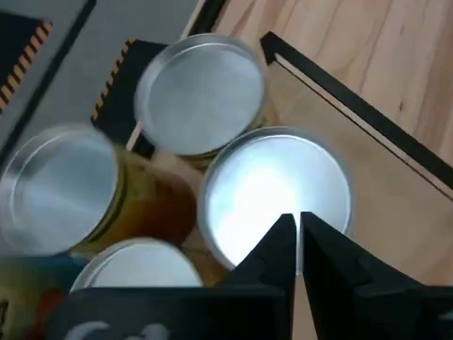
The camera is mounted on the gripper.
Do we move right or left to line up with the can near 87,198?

That's left.

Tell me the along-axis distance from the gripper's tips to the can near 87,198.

About 4.1 centimeters.

